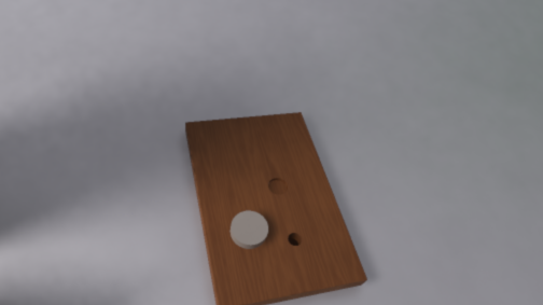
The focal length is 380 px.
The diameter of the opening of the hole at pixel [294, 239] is 0.01 m.
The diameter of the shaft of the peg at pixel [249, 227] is 0.03 m.
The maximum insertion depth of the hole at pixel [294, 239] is 0.01 m.
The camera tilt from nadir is 39 deg.
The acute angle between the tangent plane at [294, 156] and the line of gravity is 90 deg.
